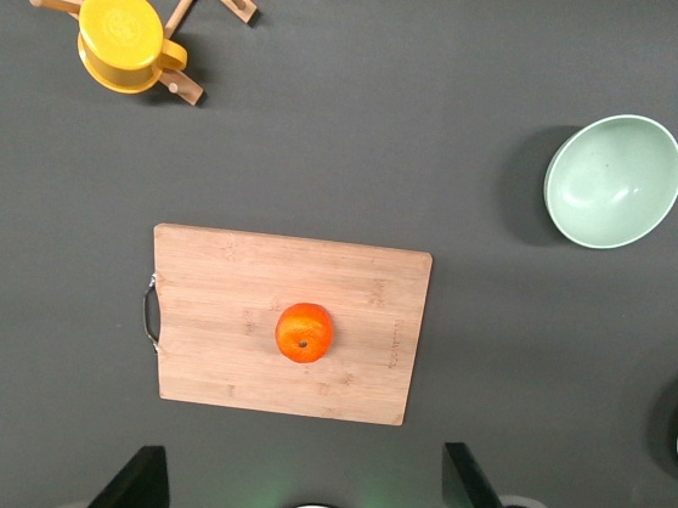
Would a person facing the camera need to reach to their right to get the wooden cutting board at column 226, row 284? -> yes
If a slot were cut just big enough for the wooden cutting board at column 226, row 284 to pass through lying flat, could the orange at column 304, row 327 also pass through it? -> yes
